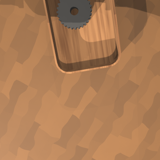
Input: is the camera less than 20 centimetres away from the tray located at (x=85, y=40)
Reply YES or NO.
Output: NO
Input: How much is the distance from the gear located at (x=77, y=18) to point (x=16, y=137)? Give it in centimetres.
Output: 23.1
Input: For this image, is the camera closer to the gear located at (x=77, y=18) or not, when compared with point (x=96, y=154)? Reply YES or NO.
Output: YES
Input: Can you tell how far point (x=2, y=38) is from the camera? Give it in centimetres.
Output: 32.6
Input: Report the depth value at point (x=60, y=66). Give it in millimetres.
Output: 314
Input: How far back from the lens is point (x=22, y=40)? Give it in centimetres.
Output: 32.7
